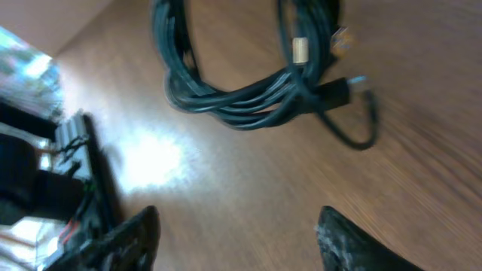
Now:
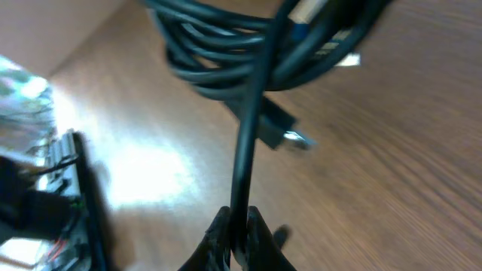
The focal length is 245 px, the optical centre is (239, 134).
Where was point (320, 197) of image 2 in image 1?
[345, 189]
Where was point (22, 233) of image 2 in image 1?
[34, 213]
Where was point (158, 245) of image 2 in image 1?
[173, 231]
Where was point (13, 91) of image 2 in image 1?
[15, 70]
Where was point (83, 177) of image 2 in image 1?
[94, 159]
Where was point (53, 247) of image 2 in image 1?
[65, 228]
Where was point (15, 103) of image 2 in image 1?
[17, 83]
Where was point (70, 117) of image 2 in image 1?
[79, 97]
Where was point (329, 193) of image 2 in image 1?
[355, 185]
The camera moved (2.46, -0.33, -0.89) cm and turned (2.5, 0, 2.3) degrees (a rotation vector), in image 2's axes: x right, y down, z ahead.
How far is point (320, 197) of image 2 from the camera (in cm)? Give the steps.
In image 1: (345, 189)
Lens distortion: small
With the camera's turn undone = (345, 189) rotated by (-2.5, 0, -2.3) degrees = (348, 196)
Shift in x = 348 - 320 = 28 px
Pixels from centre = 348 - 239 = 109 px
Depth = (focal length · move right - pixels from centre · move ahead) / shift = (245 · 2.46 - 109 · (-0.89)) / 28 = (602.7 - (-97.01)) / 28 = 699.71 / 28 = 25.0 cm
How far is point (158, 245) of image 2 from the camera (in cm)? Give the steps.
In image 1: (173, 231)
Lens distortion: small
With the camera's turn undone = (173, 231) rotated by (-2.5, 0, -2.3) degrees = (176, 246)
Shift in x = 176 - 158 = 18 px
Pixels from centre = 176 - 239 = -63 px
Depth = (focal length · move right - pixels from centre · move ahead) / shift = (245 · 2.46 - (-63) · (-0.89)) / 18 = (602.7 - 56.07) / 18 = 546.63 / 18 = 30.4 cm
